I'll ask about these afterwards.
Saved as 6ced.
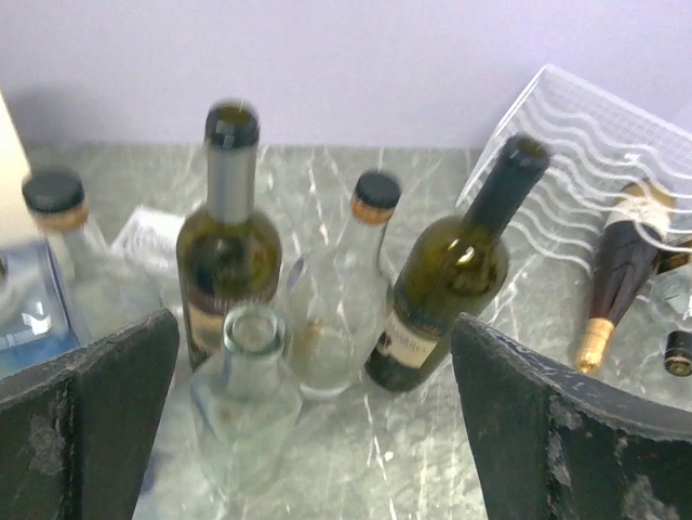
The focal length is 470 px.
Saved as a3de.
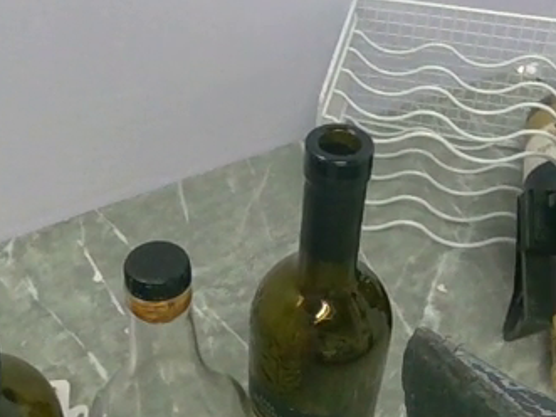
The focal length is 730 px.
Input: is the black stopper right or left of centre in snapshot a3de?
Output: left
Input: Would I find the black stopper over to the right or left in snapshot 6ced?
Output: left
